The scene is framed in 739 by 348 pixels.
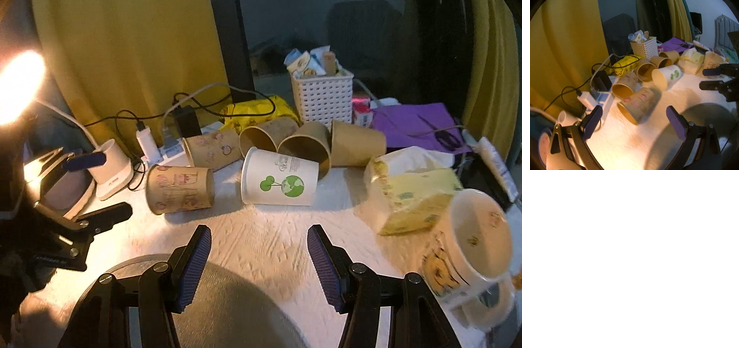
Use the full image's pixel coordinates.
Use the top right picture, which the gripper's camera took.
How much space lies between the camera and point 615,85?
0.237 meters

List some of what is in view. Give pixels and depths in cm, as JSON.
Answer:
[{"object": "patterned paper cup", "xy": [638, 103], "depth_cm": 17.2}]

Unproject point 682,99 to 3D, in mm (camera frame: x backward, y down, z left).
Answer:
(-206, 44, -142)

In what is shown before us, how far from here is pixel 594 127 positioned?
80mm

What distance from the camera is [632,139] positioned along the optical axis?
0.164m

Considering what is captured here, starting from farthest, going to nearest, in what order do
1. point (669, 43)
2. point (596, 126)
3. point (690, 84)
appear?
point (669, 43), point (690, 84), point (596, 126)

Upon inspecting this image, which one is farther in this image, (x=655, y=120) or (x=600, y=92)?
(x=600, y=92)

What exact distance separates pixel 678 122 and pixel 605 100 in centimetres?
22.0

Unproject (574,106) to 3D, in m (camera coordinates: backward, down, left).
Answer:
(-0.200, 0.069, 0.191)

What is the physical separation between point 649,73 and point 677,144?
0.266 metres

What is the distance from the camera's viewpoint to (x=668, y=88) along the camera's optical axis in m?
0.249

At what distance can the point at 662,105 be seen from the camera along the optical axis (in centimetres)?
21.4

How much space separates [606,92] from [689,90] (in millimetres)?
280

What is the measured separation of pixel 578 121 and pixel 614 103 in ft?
0.636

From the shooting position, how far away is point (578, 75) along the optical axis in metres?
0.200

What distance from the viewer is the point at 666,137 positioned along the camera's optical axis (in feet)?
0.477

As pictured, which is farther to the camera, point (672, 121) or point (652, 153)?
point (652, 153)

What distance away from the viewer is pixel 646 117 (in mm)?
200
